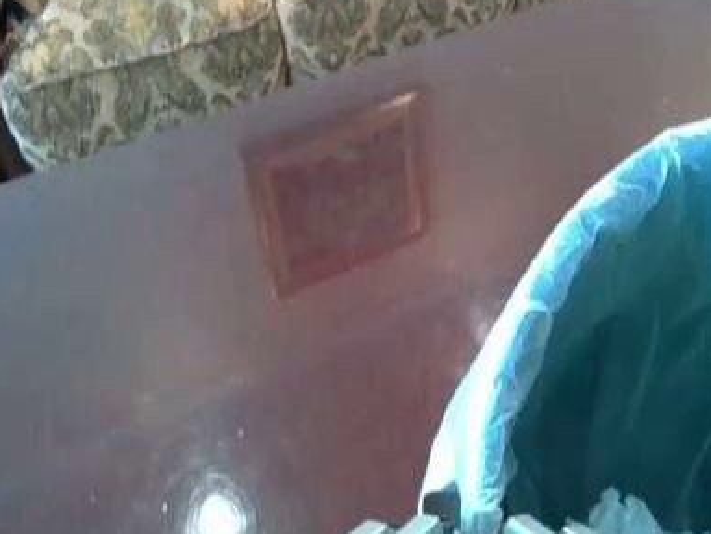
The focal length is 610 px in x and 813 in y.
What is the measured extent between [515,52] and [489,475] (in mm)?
832

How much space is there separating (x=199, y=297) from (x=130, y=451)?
159 millimetres

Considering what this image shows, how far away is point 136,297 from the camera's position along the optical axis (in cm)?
71.4

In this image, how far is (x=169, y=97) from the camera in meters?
1.238

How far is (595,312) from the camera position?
24.7 centimetres

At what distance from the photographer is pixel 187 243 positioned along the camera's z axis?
75.8 cm

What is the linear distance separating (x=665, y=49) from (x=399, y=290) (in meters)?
0.569

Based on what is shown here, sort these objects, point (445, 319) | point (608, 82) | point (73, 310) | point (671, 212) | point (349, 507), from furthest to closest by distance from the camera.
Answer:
point (608, 82), point (73, 310), point (445, 319), point (349, 507), point (671, 212)

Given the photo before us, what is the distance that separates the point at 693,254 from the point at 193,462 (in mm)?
455

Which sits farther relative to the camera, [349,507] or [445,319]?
[445,319]

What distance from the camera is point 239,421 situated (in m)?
0.586

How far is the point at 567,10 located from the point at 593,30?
63mm

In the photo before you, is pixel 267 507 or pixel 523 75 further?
pixel 523 75

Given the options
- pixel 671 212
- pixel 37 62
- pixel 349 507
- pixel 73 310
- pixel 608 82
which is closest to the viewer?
pixel 671 212

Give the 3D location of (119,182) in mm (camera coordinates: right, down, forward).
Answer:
(-312, -84, 857)

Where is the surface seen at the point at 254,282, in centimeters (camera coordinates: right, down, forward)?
(-11.2, 1.4, 70.2)

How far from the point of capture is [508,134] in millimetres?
815

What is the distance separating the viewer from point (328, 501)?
519 mm

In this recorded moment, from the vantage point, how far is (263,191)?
2.643 feet

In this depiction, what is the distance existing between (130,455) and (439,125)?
50.6cm

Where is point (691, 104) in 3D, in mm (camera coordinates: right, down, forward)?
(472, -173, 800)

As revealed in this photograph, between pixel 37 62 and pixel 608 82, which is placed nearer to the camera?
pixel 608 82

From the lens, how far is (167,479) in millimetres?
560
